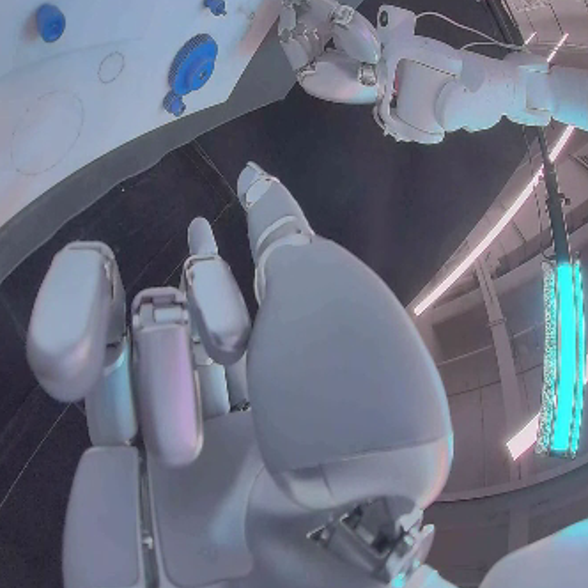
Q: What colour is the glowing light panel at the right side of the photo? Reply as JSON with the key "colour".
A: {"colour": "cyan"}
Q: which is nearer, the gear at pixel (192, 62) or pixel (473, 406)
Answer in JSON.
A: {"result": "gear at pixel (192, 62)"}
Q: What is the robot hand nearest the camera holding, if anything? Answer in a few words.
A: Nothing, it's empty
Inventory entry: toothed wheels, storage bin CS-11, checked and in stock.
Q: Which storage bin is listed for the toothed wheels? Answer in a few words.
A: CS-11
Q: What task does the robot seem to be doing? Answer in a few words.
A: Handling gears at a table
Q: How far from pixel (176, 238) is the gear at pixel (192, 62) in inches? Round it. Answer in JSON.
A: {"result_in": 28}
Q: Now find how far pixel (408, 213) is from pixel (371, 130). Give it in inches. Round it. Answer in JSON.
A: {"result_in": 15}
